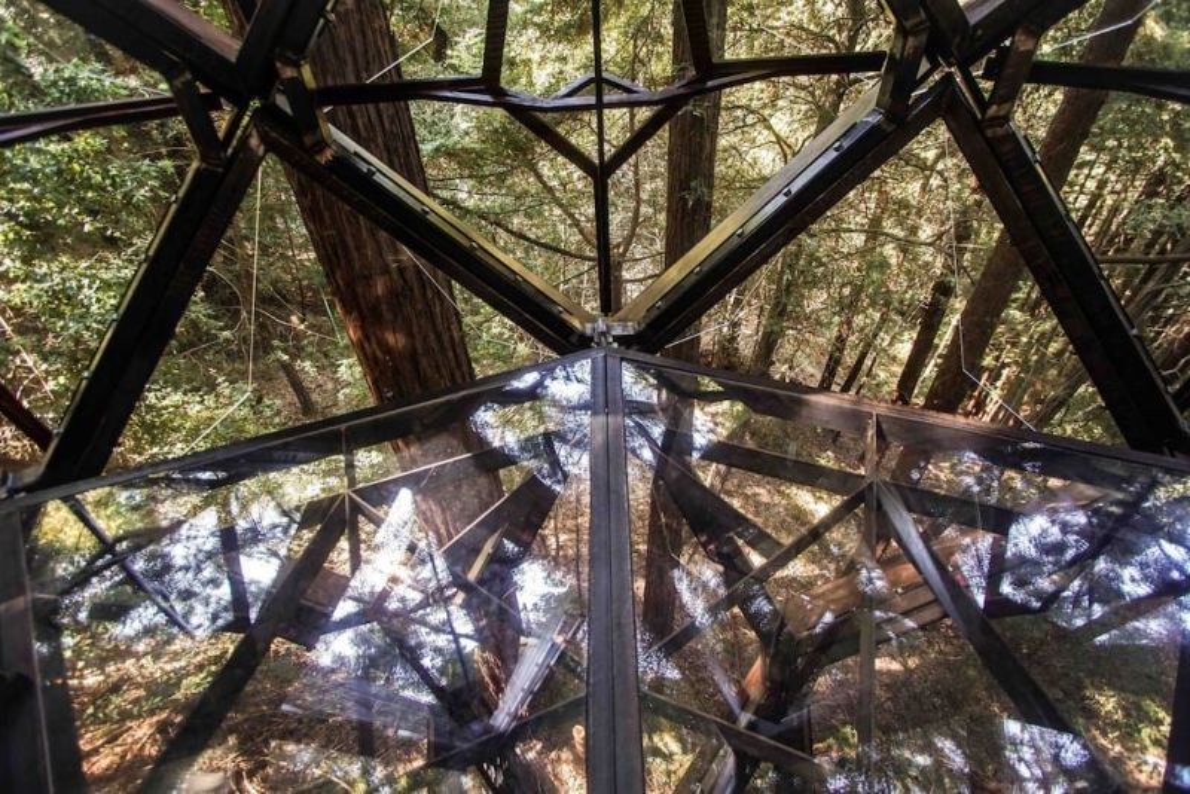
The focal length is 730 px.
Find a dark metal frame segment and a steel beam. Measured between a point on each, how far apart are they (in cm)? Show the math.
Dark metal frame segment: at (149, 314), depth ≈ 248.3 cm
Steel beam: at (613, 101), depth ≈ 305.5 cm
Offset across the image ≈ 186.7 cm
Depth offset = 305.5 - 248.3 = 57.2 cm
Total distance = sqrt(offset across the image^2 + depth offset^2) = sqrt(186.7^2 + 57.2^2) = 195.3 cm
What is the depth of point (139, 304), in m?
2.46
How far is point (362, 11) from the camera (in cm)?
363.3
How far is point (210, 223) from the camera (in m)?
2.50
